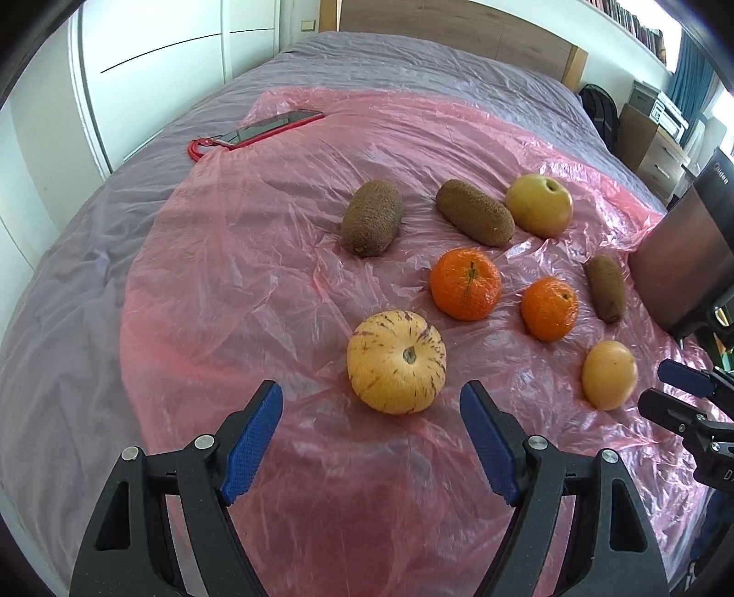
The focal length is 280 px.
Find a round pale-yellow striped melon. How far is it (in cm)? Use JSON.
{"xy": [396, 362], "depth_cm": 12.6}
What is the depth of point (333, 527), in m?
0.096
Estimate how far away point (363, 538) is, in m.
0.094
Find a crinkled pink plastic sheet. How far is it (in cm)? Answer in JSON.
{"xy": [257, 257], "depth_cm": 17.7}
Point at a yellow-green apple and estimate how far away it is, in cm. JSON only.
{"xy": [539, 205], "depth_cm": 21.8}
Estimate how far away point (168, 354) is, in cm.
12.9
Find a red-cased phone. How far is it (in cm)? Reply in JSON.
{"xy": [271, 126], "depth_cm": 32.2}
